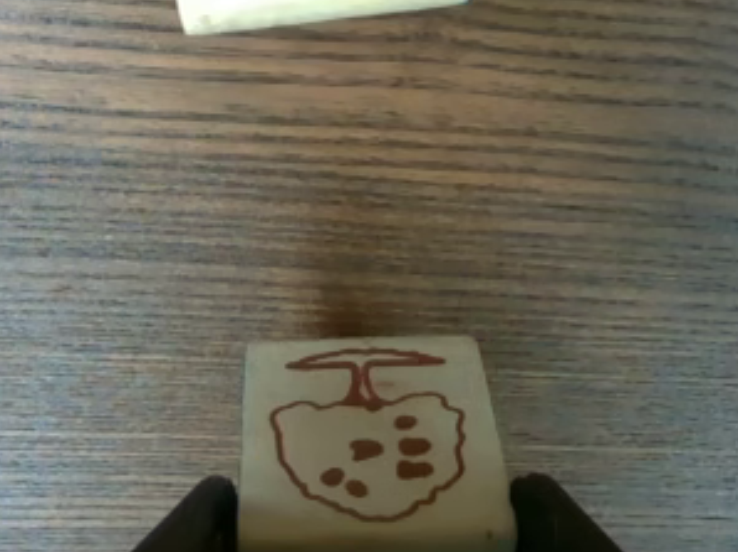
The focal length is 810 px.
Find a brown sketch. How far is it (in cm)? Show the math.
Position in the image: (370, 446)
Edges: (276, 435), (464, 435)
Apparent span = 464 - 276 = 188 px
Actual span ≈ 2.2 cm
Depth = focal length * actual span / apparent span = 810 * 2.2 / 188 = 9.5 cm
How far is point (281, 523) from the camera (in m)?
0.09
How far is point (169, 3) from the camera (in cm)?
11.1
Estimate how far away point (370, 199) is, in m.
0.12
